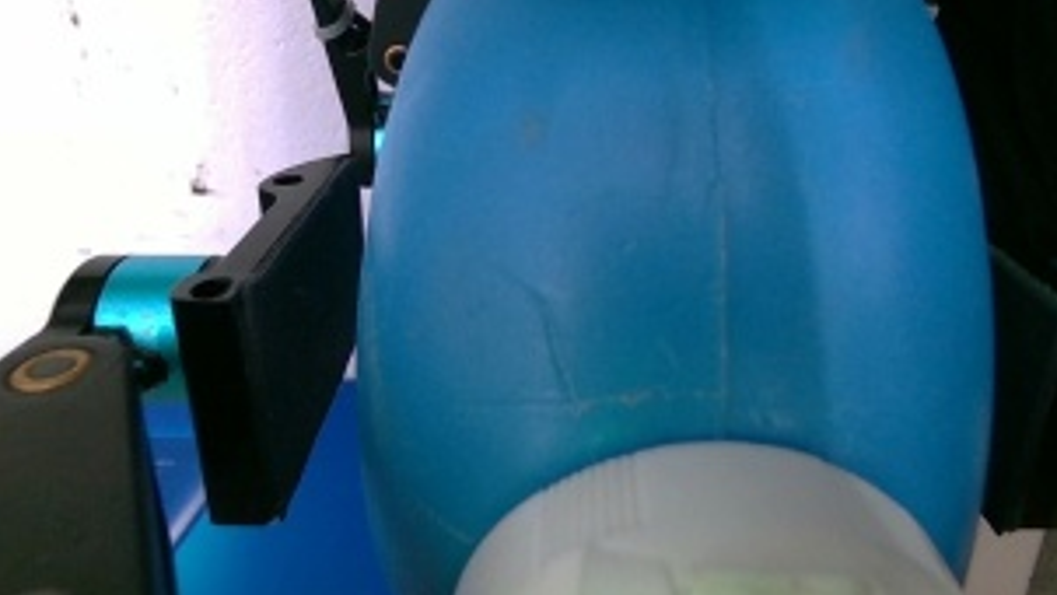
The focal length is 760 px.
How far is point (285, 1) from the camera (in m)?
0.279
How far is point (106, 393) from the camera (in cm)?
6.2
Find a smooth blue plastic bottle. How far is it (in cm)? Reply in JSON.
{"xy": [677, 267], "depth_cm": 5.9}
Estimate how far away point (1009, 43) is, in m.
0.344
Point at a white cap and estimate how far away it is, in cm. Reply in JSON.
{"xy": [694, 526], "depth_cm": 4.9}
